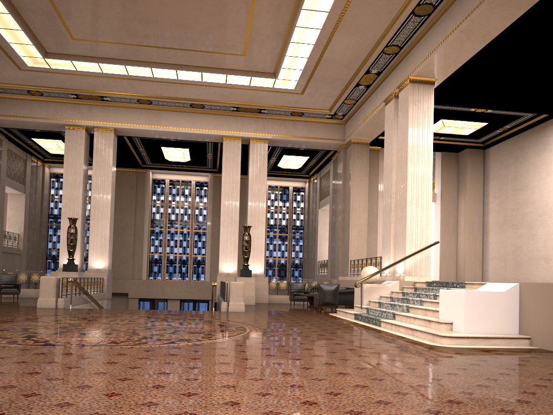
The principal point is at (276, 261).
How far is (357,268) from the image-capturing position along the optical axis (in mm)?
16941

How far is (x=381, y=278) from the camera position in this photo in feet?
46.0

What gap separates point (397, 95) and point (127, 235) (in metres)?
15.6

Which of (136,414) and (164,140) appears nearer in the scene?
(136,414)

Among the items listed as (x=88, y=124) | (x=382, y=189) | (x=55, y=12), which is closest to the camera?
(x=55, y=12)

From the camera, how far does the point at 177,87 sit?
16.1 metres

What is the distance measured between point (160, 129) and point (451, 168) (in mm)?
11752

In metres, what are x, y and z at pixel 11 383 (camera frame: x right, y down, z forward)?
(-2.12, 0.97, 3.80)

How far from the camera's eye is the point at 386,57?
13.3 metres

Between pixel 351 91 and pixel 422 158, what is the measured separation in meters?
4.57

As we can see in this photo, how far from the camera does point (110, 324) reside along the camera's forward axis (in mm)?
8678

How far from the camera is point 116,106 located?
693 inches

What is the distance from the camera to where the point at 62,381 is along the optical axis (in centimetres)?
395

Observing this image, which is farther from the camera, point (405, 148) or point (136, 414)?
point (405, 148)

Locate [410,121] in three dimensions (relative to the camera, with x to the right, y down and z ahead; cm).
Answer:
(354, -371, 1255)

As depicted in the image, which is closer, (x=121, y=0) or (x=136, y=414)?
(x=136, y=414)

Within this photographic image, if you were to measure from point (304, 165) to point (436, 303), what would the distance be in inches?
595

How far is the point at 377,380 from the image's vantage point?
171 inches

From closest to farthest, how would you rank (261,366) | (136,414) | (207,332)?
(136,414), (261,366), (207,332)

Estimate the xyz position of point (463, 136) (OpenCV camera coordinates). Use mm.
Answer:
(7083, -4735, 18008)

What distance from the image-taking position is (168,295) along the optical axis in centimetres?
2402

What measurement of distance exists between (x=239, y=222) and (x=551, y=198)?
572 inches

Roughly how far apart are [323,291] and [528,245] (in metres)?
7.90
